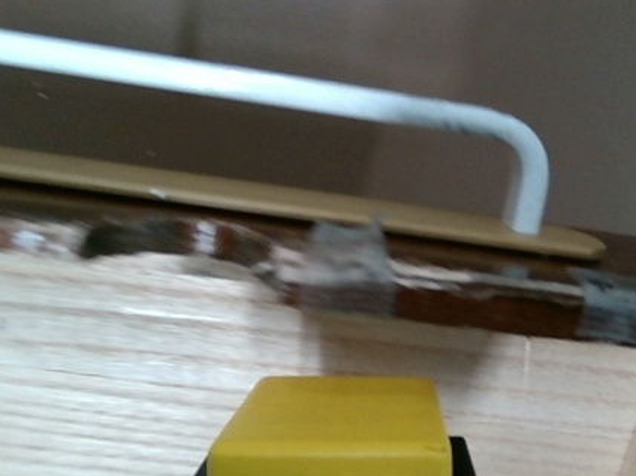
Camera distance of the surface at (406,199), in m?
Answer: It's about 0.291m away.
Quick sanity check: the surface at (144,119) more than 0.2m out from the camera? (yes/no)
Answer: Yes
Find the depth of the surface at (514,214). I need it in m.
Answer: It's roughly 0.149m from the lens.
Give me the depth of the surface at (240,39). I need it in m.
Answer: 0.272m from the camera.
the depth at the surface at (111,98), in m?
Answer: Depth: 0.286m.
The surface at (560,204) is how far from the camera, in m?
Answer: Looks like 0.284m.
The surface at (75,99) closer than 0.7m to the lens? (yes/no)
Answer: Yes
